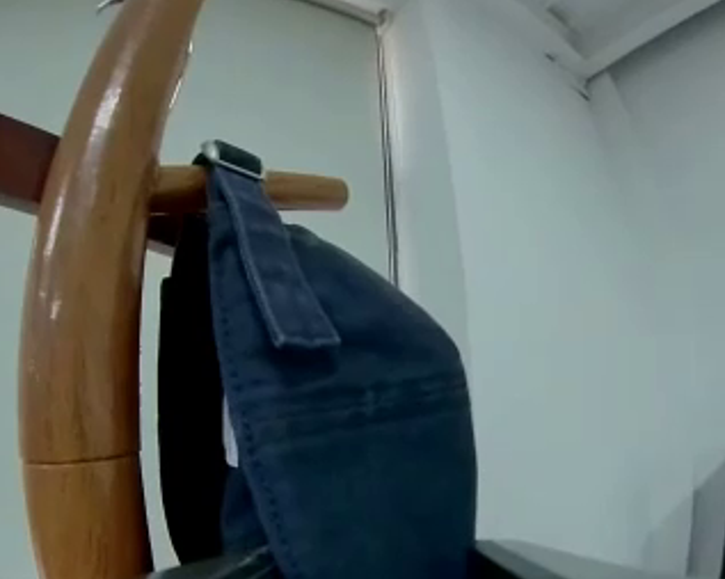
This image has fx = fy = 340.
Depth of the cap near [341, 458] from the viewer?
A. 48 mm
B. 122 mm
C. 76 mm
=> C.
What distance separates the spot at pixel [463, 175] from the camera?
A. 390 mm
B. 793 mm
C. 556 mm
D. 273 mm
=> B.
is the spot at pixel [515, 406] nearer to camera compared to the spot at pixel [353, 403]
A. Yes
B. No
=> B.
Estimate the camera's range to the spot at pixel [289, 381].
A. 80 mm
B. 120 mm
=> A.
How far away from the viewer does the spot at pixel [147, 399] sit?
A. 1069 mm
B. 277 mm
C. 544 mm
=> C.
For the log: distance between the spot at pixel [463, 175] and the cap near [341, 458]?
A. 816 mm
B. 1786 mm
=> A.
